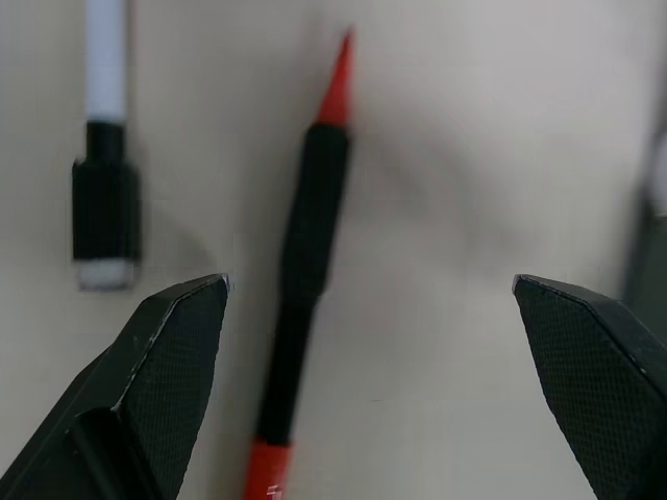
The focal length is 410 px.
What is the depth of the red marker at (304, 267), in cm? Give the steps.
Physical span ≈ 1.3 cm
Edge pixels: (280, 263), (326, 271)
Span in the image = √((326 - 280)² + (271 - 263)²) = 47 px
Depth = focal length × physical span / span in the image = 410 × 1.3 / 47 = 11.3 cm
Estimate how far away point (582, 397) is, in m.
0.074
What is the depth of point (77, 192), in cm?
10.0
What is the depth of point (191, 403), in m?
0.076
